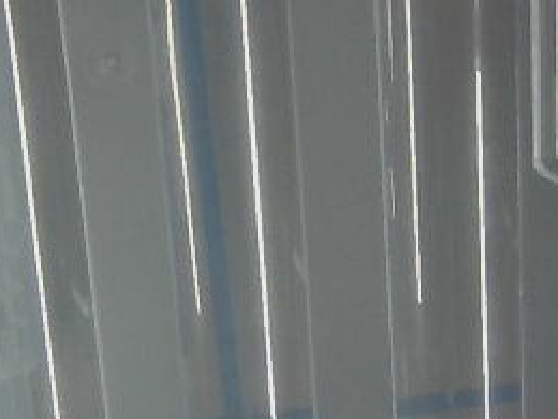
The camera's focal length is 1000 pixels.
| depth reading for the point at <275, 102> | 45.8 cm |
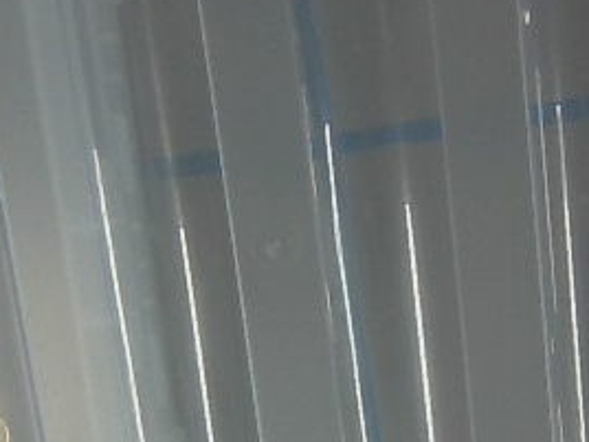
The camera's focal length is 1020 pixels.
| depth reading for the point at <128, 71> | 47.1 cm |
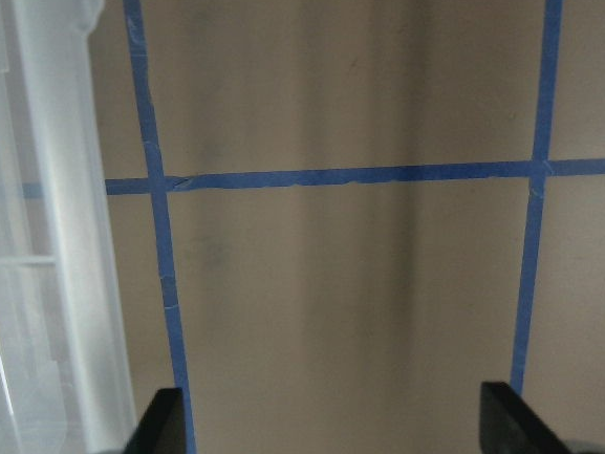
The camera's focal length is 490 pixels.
| depth reading for the point at <483, 223> | 31.5 cm |
